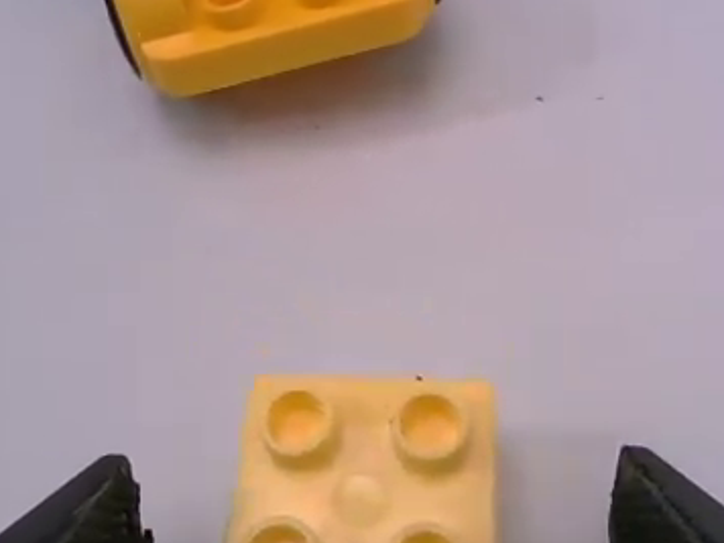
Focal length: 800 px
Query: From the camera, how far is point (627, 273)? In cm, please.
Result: Around 13.3 centimetres.
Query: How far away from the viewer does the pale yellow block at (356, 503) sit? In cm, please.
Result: 9.5 centimetres.
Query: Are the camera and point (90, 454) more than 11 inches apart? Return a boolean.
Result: False
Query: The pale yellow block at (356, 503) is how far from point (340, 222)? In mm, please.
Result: That's roughly 61 millimetres.
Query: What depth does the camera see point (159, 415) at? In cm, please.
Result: That's 12.8 centimetres.
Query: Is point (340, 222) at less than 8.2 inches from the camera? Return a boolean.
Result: True
